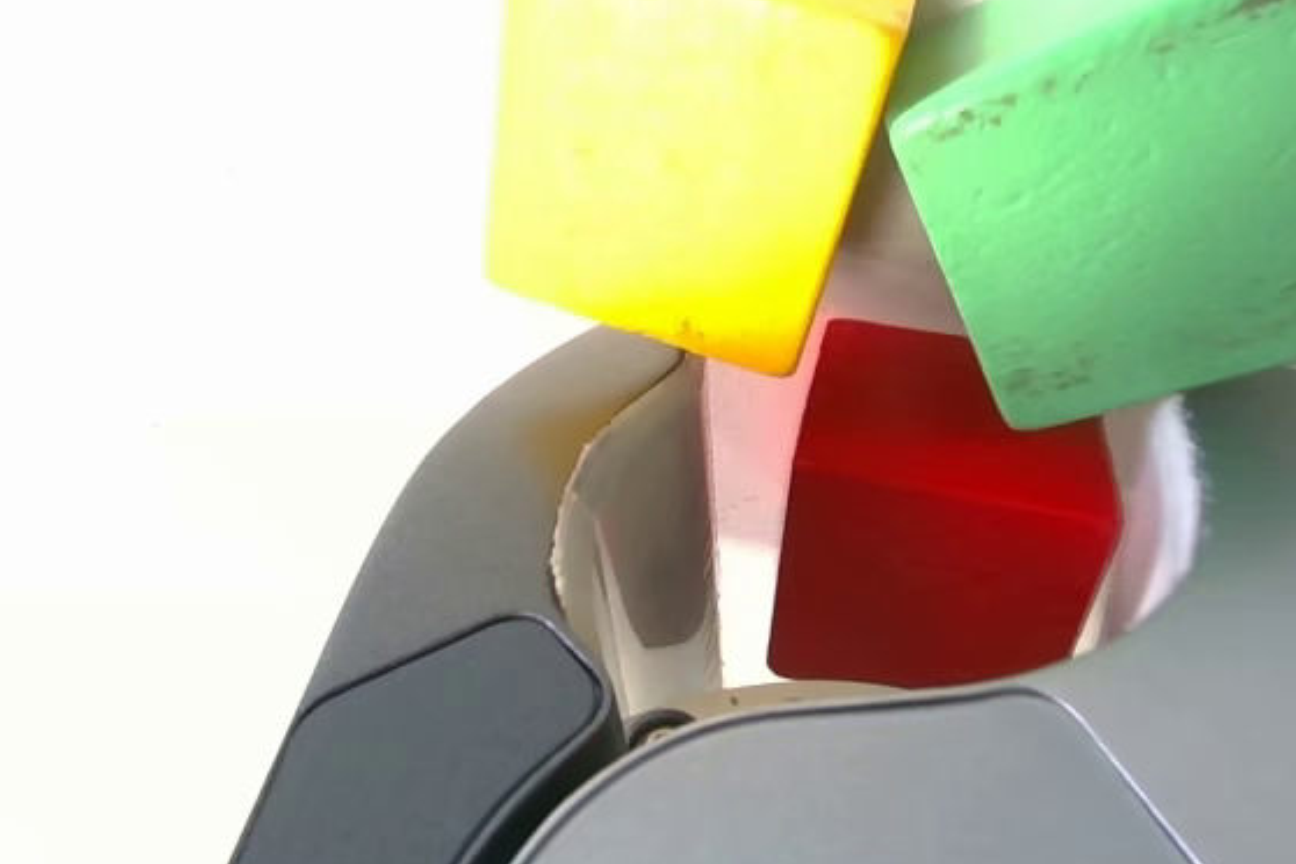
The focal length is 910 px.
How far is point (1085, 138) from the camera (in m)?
0.080
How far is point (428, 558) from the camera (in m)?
0.080
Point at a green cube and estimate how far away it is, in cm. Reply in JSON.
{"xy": [1146, 142], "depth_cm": 7.9}
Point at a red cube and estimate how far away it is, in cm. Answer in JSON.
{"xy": [948, 542], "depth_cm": 10.7}
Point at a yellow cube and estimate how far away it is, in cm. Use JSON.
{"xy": [700, 59], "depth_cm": 8.8}
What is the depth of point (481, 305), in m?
0.159
